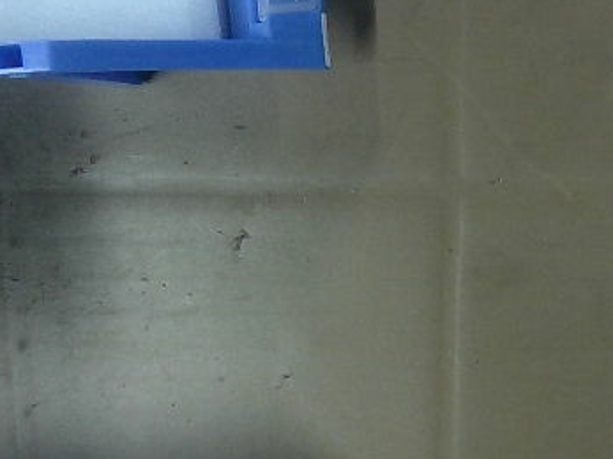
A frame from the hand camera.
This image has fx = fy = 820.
Along the camera's viewing axis, point <87, 198> is 469 millimeters out.
The depth of point <166, 244> is 468 millimeters.
Measured from the camera, point <318, 438> is 474 millimeters away.
The distance between the lens and point <147, 315> is 475 millimeters.
